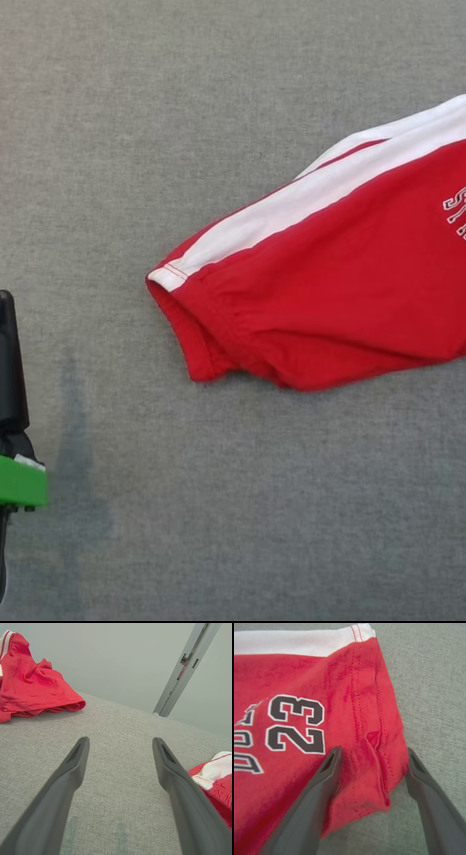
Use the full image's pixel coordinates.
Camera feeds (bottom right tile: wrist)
Which is the closer of the two, the leg hem seen at (381, 774) or pixel (434, 711)? the leg hem seen at (381, 774)
Tell me by how much pixel (451, 718) is farther from the camera than pixel (379, 783). 0.029 metres
When you look at this picture and think about how far things are from the camera, which would you say is nearer, pixel (280, 637) or pixel (286, 731)? pixel (286, 731)
Range to pixel (437, 725)? 0.108 metres
